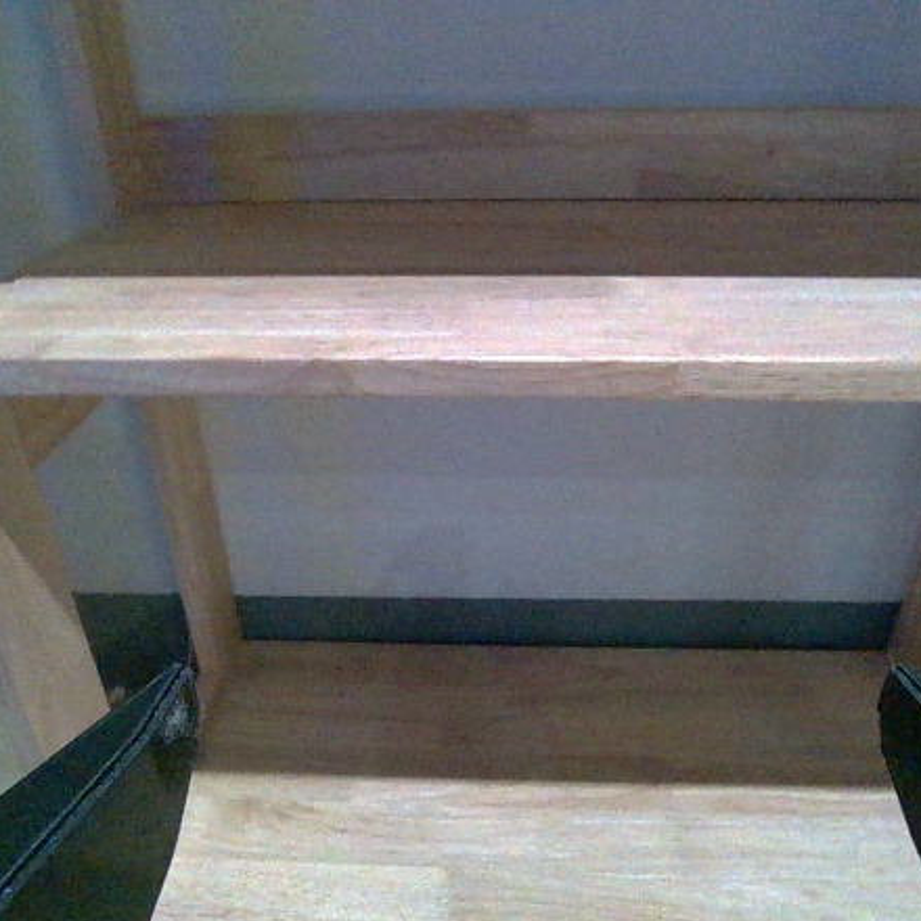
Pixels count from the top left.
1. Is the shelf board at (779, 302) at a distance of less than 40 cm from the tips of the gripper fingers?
yes
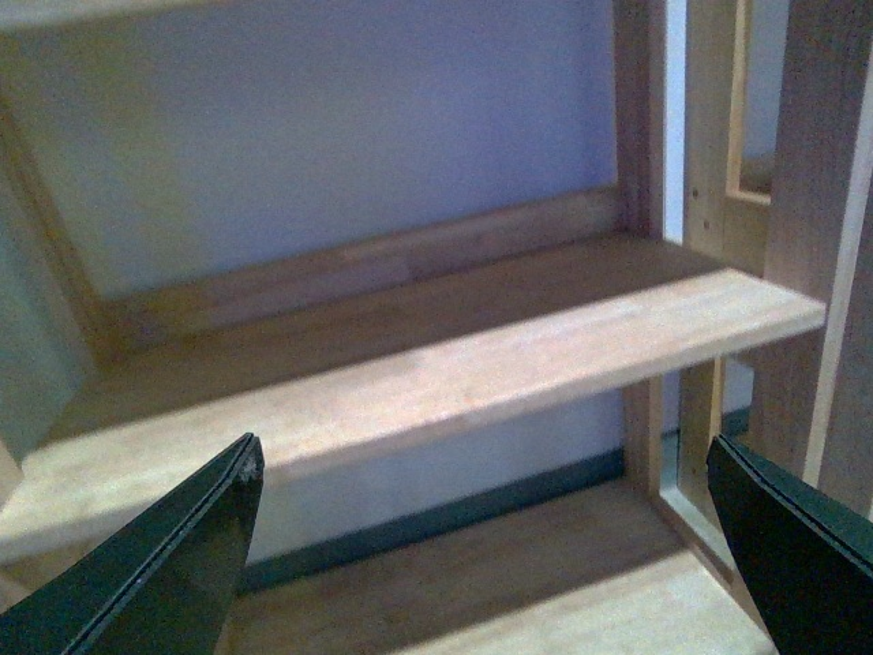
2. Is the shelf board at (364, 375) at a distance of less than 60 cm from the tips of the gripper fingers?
yes
